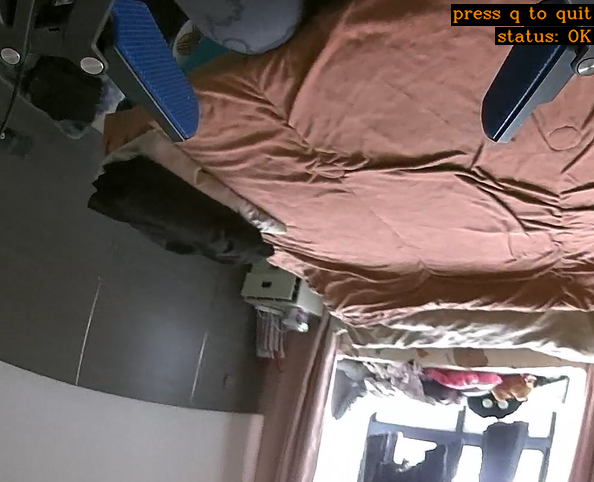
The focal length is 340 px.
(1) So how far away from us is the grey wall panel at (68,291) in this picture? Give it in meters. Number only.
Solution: 1.287
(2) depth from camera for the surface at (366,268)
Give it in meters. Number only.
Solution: 1.023
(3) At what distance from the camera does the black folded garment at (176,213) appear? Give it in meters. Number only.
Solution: 0.635
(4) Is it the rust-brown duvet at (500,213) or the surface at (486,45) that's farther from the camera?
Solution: rust-brown duvet at (500,213)
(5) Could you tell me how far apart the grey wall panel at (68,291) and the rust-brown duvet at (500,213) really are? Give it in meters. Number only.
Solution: 1.635
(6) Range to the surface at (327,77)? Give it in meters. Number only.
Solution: 0.395
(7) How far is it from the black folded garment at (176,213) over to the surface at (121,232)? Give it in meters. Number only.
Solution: 1.106
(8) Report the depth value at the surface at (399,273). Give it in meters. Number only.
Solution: 1.004
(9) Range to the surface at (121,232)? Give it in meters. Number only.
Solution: 1.535
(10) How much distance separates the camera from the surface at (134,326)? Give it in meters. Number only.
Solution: 1.553
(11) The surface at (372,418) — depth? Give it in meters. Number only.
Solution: 2.338
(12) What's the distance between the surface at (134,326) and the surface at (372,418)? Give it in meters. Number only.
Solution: 1.859
